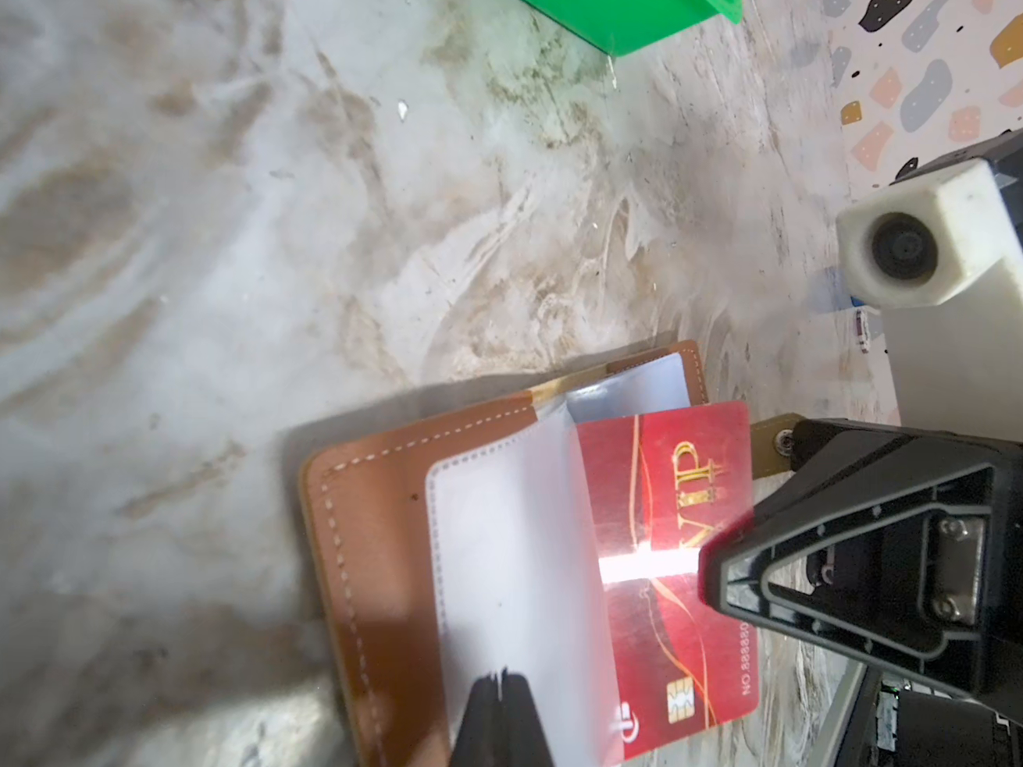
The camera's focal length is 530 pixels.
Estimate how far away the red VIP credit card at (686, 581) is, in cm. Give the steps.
Real size ≈ 8.5 cm
Opposite edges: (662, 413), (707, 727)
Size in pixels = √((707 − 662)² + (727 − 413)²) = 317 px
Depth = focal length × real size ÷ size in pixels = 530 × 8.5 ÷ 317 = 14.2 cm
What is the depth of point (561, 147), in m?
0.162
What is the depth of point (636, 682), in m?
0.139
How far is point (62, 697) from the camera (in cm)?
6.6
